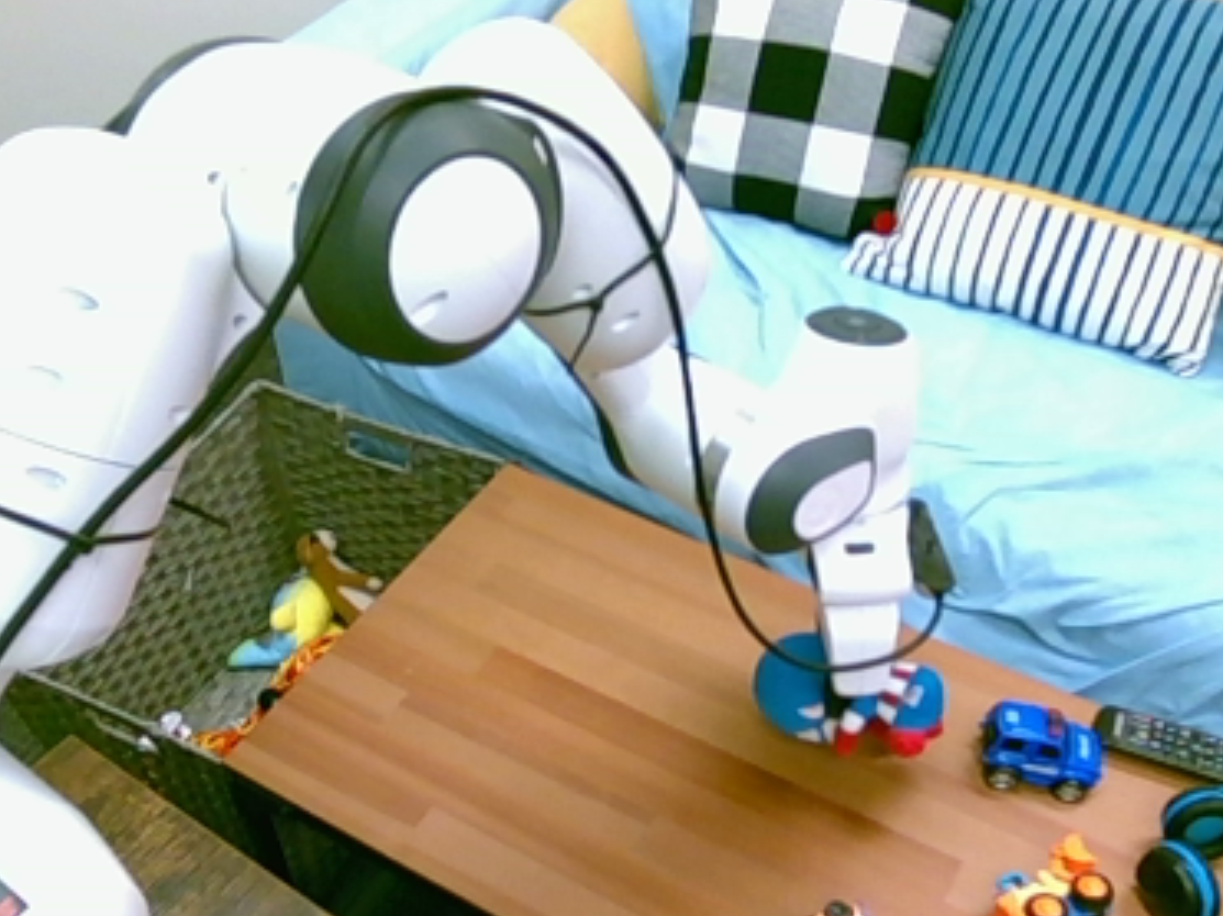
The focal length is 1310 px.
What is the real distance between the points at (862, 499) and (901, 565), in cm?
7.5
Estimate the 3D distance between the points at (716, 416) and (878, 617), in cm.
18.9
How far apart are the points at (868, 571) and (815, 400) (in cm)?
13.8
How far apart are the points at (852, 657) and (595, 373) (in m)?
0.365
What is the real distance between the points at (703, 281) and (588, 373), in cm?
7.3
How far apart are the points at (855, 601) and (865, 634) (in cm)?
2.5
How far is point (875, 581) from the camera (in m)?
0.896
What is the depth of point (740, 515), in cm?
83.2
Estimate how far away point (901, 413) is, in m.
0.864
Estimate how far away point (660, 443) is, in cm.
86.4
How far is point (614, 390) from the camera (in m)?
0.675
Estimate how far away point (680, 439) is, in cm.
85.4
